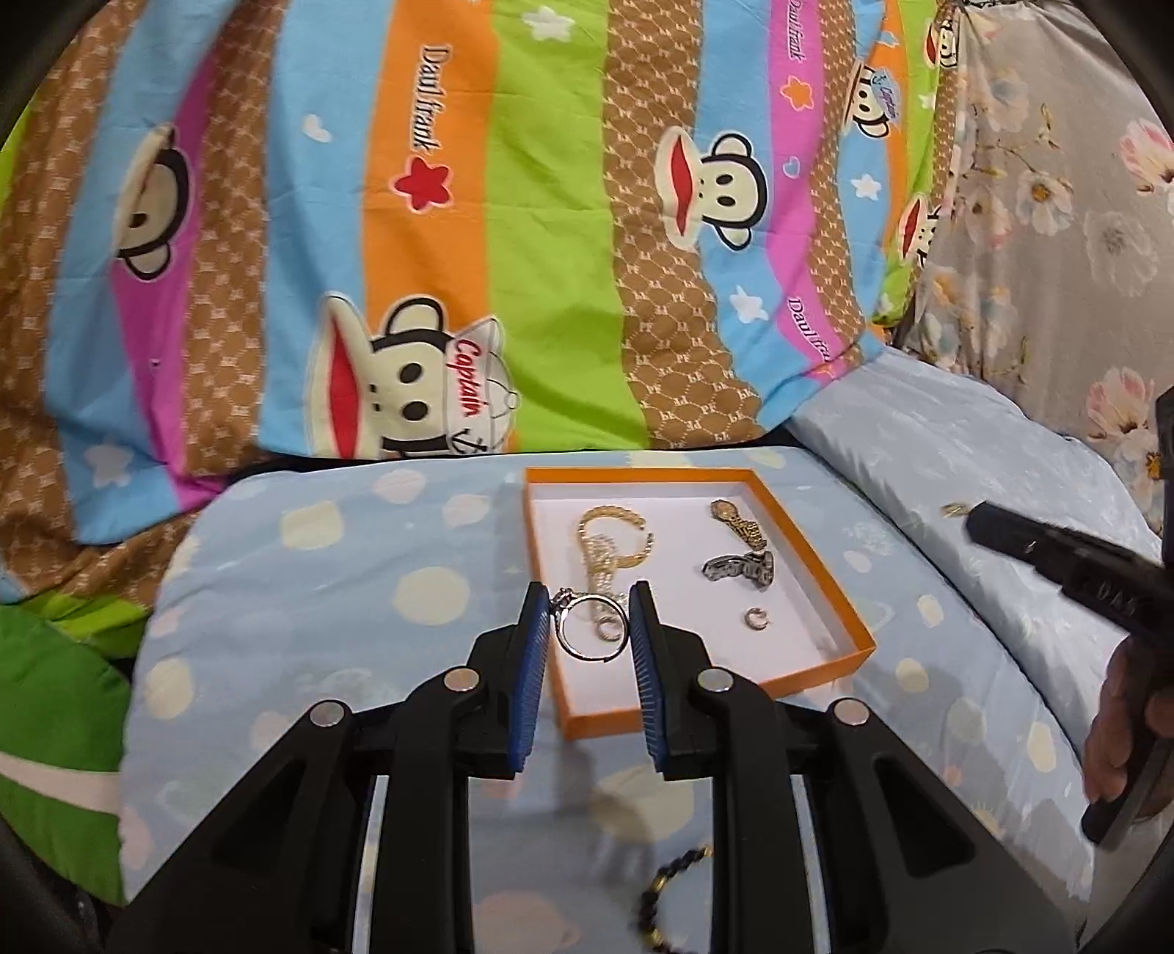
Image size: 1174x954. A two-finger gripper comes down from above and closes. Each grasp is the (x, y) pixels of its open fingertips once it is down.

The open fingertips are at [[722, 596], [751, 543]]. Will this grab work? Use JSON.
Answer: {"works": false, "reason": "slips"}

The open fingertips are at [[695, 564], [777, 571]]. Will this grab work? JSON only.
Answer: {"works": true}

